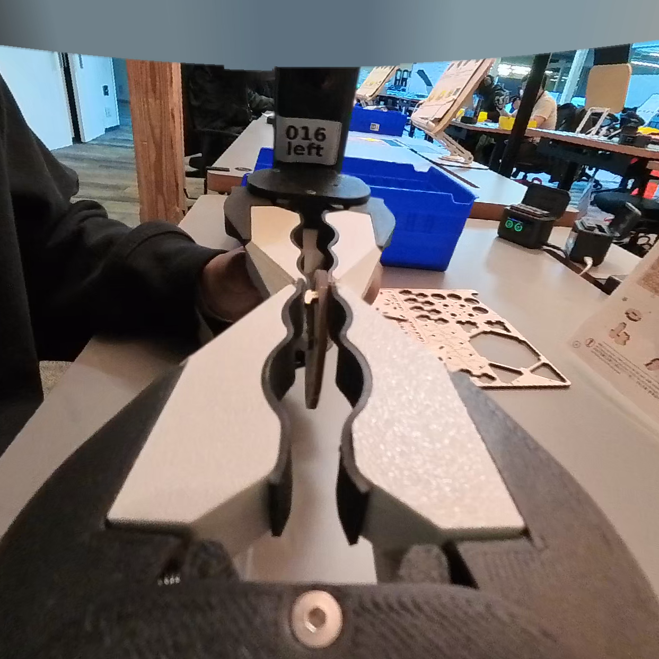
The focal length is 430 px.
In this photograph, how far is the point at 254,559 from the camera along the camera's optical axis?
8.12 inches

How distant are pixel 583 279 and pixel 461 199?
0.22 meters

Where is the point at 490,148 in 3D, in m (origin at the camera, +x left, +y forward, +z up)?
(-1.635, 4.372, 1.851)

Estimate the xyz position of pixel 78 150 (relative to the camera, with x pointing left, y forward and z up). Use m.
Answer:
(2.517, 4.189, 1.792)

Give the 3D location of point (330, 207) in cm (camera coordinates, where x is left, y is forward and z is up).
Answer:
(0.0, 23.4, 6.7)

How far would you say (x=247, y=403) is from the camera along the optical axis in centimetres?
8.5

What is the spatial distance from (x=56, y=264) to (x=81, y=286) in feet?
0.10

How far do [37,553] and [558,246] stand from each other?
31.88 inches

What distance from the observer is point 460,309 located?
46.8 cm

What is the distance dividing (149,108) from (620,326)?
190.0 cm

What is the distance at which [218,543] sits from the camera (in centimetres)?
6.6

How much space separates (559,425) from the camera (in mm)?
323

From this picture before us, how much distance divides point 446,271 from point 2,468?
0.51 metres

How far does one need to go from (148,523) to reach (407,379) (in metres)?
0.06

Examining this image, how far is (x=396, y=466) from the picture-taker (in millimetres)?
73

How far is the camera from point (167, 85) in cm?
168.2

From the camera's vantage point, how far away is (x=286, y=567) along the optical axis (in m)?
0.20

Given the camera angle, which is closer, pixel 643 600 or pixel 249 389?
pixel 643 600

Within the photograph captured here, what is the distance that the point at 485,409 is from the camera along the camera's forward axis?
8.6cm
